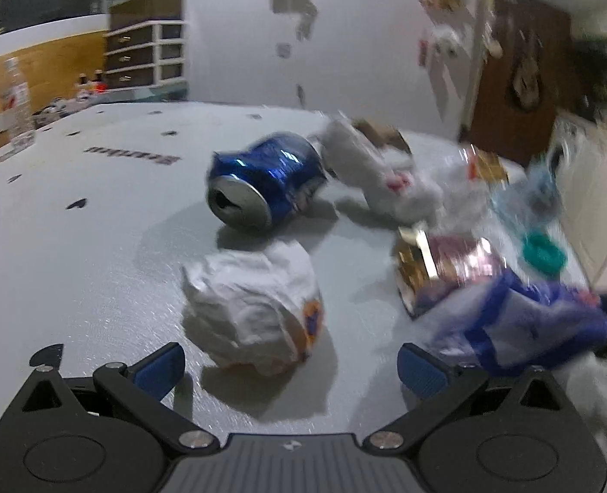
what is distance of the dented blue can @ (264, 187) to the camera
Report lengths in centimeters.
22 cm, roughly.
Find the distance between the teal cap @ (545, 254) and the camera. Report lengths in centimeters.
Looks like 25 cm.
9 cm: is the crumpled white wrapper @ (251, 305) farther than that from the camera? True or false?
True
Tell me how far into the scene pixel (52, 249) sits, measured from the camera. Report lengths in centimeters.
Maybe 22 cm.
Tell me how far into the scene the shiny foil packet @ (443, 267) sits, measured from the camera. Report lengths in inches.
Roughly 7 in from the viewpoint.
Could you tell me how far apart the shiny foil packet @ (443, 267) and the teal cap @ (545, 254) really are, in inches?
I'd say 6 in.
